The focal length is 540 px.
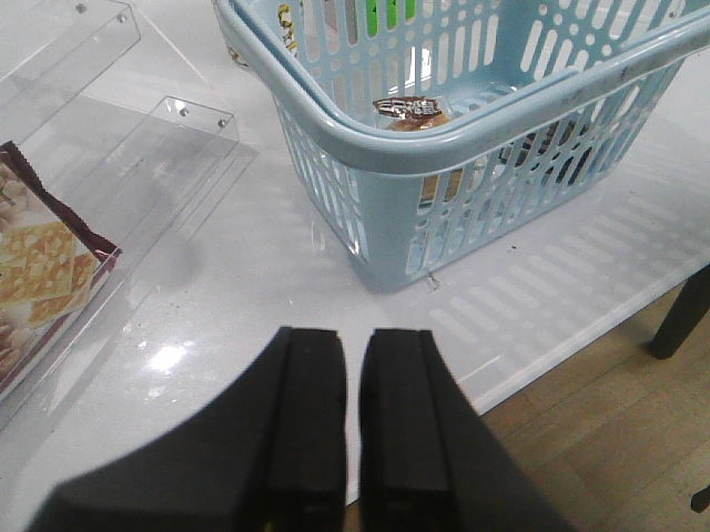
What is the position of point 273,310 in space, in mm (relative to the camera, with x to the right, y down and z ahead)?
(-64, 54, 425)

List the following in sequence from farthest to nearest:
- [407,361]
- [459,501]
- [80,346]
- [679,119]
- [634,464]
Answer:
[634,464] > [679,119] > [80,346] > [407,361] > [459,501]

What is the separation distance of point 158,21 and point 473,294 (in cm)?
52.6

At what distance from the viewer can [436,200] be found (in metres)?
0.34

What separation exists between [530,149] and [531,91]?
0.246ft

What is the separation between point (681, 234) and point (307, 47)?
1.126 ft

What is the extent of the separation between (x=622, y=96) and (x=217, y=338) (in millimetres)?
332

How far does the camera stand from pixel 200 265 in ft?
1.49

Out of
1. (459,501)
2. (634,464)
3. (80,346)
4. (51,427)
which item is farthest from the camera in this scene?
(634,464)

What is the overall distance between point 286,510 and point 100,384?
372mm

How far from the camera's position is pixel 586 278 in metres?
0.43

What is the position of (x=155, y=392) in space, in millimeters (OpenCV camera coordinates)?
(-142, 107, 388)

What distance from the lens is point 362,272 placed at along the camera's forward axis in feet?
1.45

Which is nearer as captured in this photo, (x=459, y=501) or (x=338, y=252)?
(x=459, y=501)

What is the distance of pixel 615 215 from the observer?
469mm

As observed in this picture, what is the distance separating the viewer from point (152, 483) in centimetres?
6.4

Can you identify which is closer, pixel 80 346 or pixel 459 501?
pixel 459 501

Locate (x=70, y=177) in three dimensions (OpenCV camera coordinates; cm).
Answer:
(-27.1, -6.0, 52.1)

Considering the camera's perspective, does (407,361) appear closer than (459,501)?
No

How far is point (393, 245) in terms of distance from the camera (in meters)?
0.37

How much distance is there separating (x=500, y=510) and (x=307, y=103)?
24.8 cm

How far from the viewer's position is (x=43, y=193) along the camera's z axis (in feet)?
1.26

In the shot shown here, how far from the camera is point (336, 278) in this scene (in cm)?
44.0
